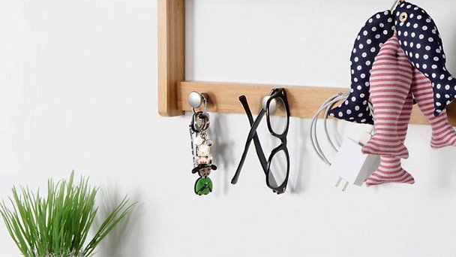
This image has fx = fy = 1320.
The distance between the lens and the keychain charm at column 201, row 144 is one hundred eighty-nine centimetres.
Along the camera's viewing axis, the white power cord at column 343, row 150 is one hundred seventy-seven centimetres out.
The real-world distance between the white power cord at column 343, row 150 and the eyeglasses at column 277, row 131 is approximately fifteen centimetres.
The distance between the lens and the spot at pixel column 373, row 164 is one hundred seventy-five centimetres.
